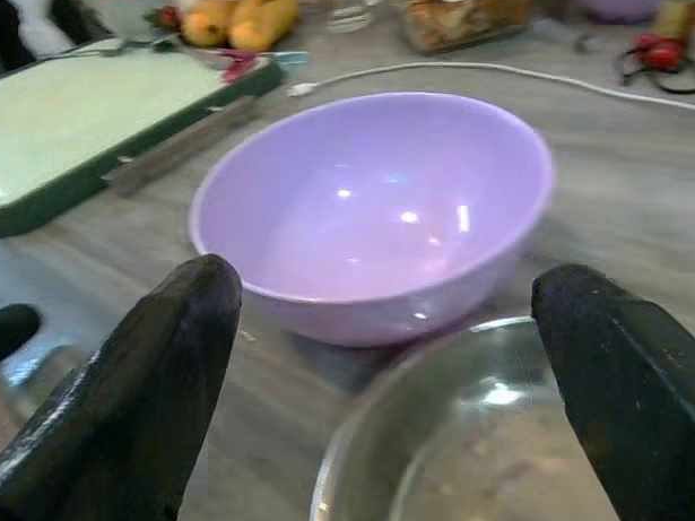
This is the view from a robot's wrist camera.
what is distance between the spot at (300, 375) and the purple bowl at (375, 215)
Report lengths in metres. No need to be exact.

0.09 metres.

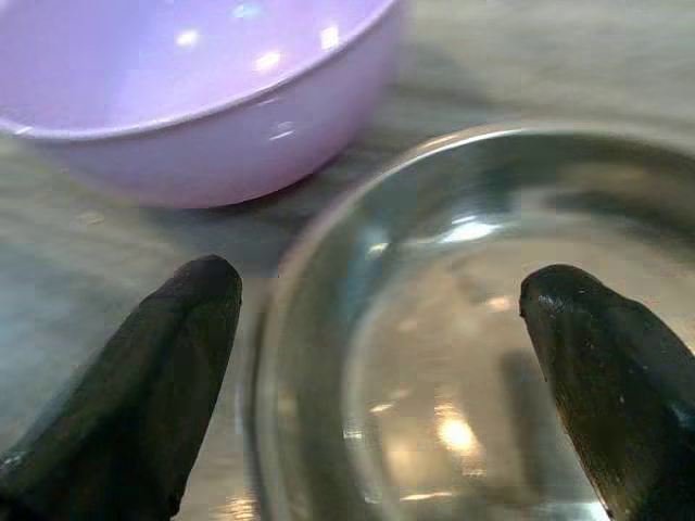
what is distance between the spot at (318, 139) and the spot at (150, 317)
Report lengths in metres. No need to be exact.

0.07 metres.

